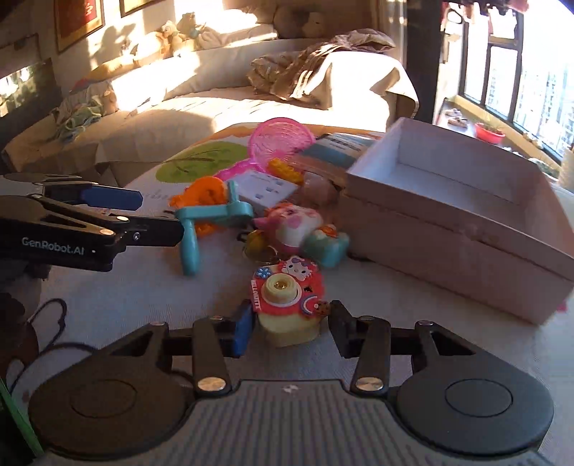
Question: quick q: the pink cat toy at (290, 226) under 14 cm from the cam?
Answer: No

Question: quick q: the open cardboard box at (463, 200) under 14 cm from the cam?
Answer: No

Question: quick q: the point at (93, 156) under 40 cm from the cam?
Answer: No

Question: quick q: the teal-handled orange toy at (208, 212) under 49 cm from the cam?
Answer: Yes

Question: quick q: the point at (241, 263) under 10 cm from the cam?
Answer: No

